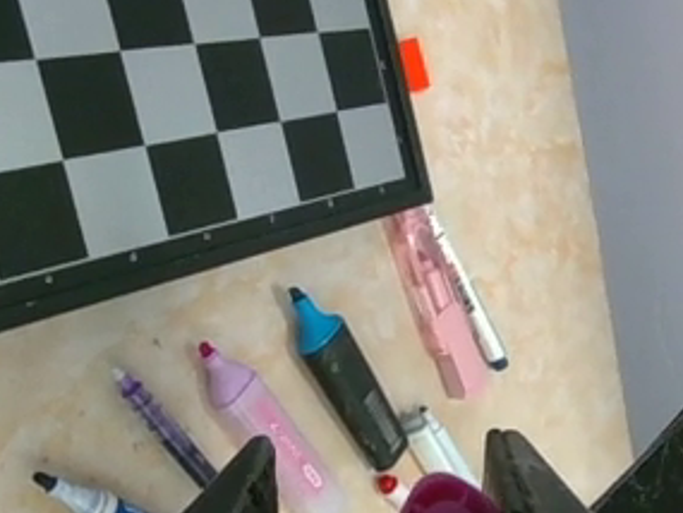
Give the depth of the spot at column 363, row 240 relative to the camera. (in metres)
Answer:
It's 0.503m away.
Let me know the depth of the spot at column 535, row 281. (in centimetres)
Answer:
About 60.0cm.
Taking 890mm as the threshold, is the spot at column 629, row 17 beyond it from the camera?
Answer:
No.
